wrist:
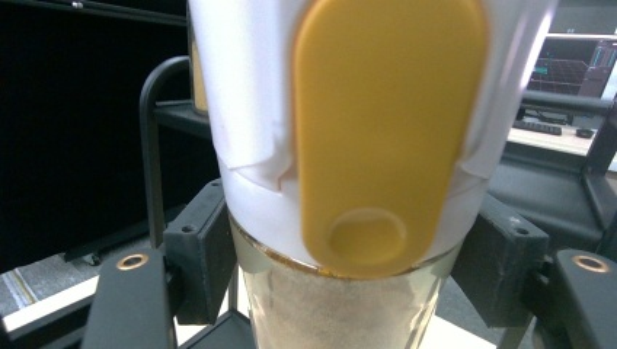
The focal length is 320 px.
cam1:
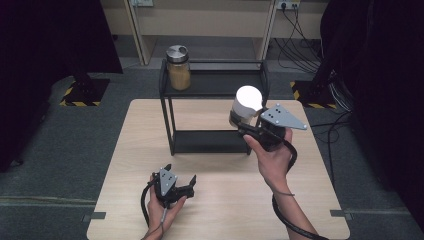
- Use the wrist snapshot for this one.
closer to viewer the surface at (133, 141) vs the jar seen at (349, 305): the jar seen at (349, 305)
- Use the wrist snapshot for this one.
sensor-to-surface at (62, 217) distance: 109cm
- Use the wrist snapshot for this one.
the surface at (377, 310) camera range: 7cm
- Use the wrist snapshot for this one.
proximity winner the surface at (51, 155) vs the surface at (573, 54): the surface at (51, 155)
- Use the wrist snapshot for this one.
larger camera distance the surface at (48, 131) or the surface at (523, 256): the surface at (48, 131)
